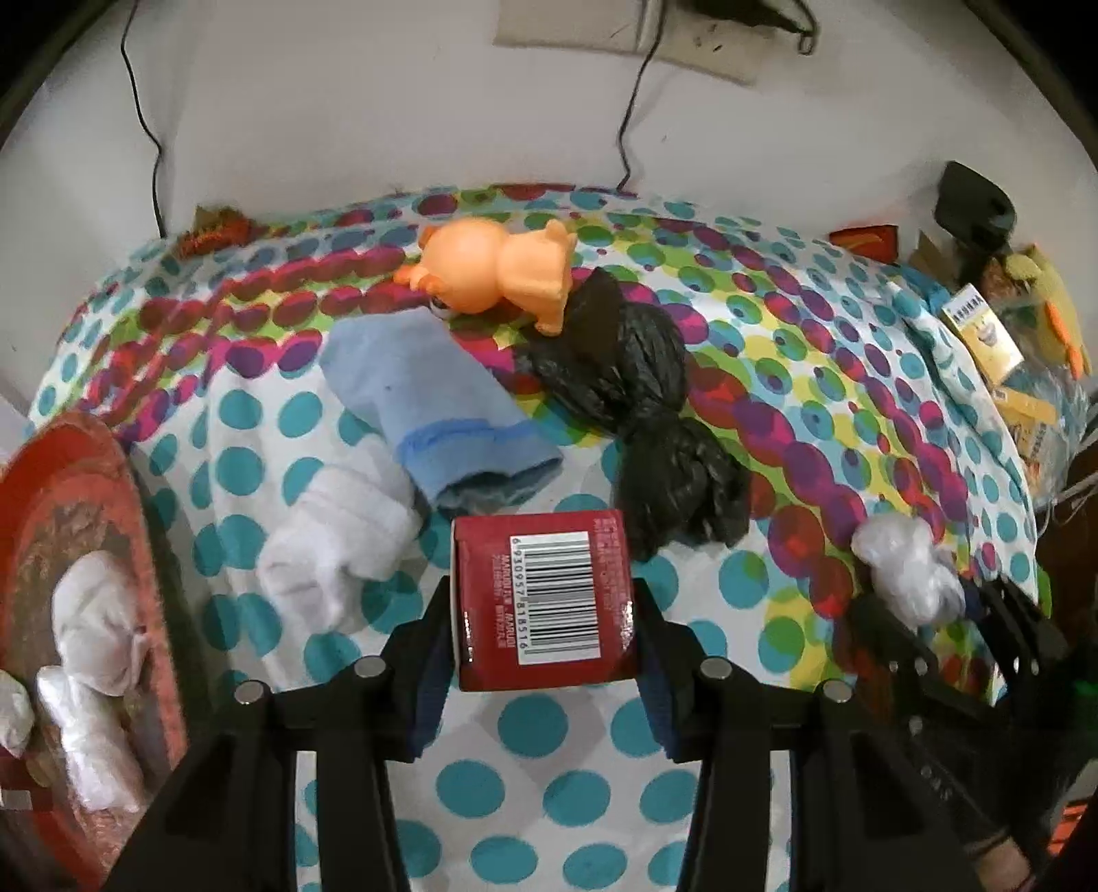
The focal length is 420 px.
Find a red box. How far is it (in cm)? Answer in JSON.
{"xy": [539, 587], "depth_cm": 9.8}
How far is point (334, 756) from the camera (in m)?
0.049
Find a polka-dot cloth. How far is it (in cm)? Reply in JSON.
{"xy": [851, 407], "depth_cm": 19.6}
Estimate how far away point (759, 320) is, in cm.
21.5
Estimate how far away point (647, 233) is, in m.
0.237
